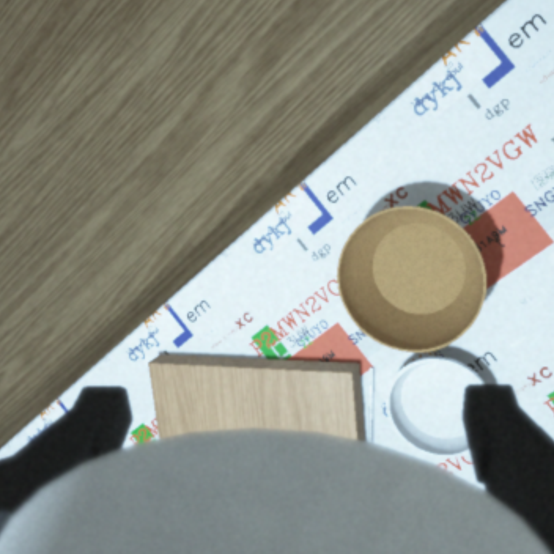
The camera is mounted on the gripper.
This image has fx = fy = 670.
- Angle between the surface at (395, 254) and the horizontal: 0°
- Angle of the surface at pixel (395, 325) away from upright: 28°
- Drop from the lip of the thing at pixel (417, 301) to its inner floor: 3 centimeters
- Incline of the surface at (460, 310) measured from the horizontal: 61°
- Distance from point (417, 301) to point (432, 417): 9 centimeters
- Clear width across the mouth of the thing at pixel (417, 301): 9 centimeters
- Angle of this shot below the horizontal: 63°
